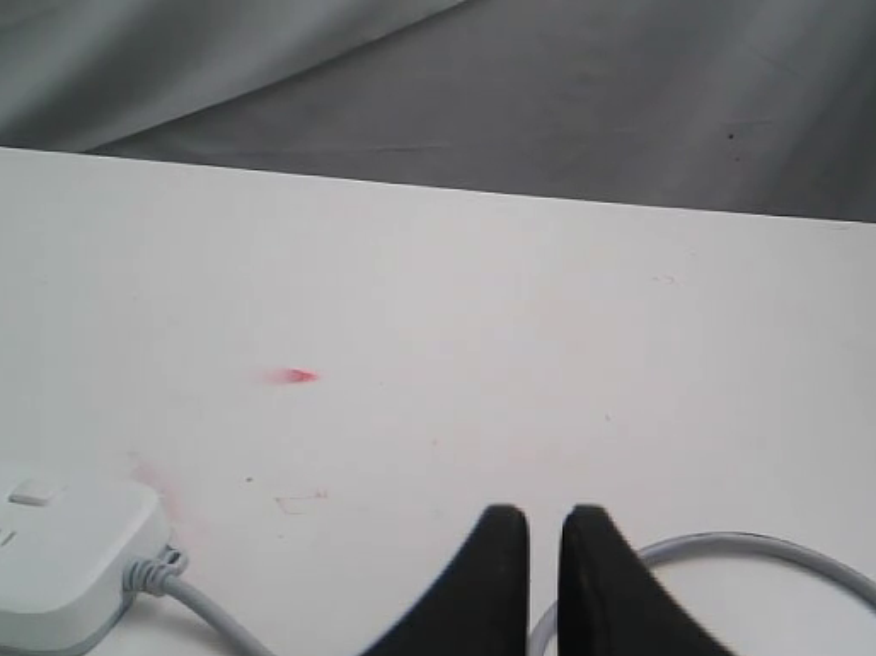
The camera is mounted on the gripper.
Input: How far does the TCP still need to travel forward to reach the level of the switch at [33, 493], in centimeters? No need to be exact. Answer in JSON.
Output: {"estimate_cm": 20}
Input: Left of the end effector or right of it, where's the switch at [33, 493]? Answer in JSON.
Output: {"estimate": "left"}
